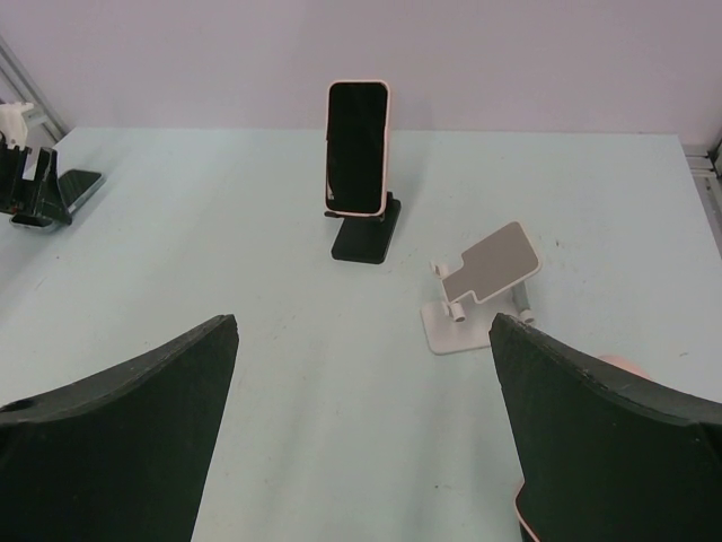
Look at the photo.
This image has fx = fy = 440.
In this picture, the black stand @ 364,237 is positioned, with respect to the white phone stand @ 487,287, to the left.
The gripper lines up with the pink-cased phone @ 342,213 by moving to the left.
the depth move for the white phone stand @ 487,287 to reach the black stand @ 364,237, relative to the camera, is farther
